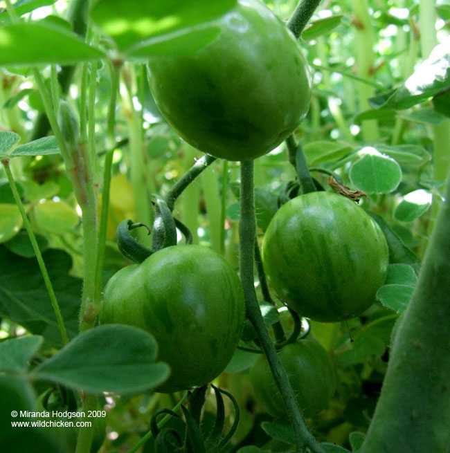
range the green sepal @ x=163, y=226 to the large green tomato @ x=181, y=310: 4 centimeters
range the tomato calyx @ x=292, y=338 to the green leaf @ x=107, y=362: 10 centimeters
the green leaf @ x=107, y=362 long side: 3 centimeters
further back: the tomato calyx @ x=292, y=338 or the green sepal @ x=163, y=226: the tomato calyx
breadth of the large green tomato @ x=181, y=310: 4 centimeters
